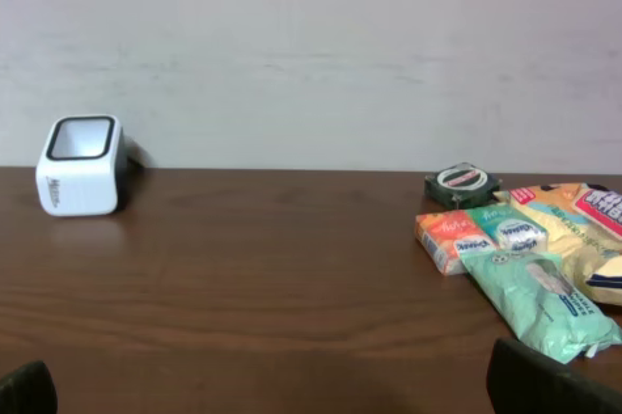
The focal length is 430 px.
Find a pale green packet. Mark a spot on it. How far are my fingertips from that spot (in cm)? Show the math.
Where the fingertips would meet: at (258, 390), depth ≈ 9.5 cm
Pale green packet: at (558, 322), depth ≈ 30.0 cm
Ahead = object depth - fingertip depth = 30.0 - 9.5 = 20.5 cm
Right of the fingertips ≈ 21.3 cm
Down from the fingertips ≈ 2.9 cm
Distance = sqrt(ahead^2 + right^2 + down^2) = sqrt(20.5^2 + 21.3^2 + 2.9^2) = 29.7 cm
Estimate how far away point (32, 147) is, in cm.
61.1
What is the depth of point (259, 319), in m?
0.353
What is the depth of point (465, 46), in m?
0.510
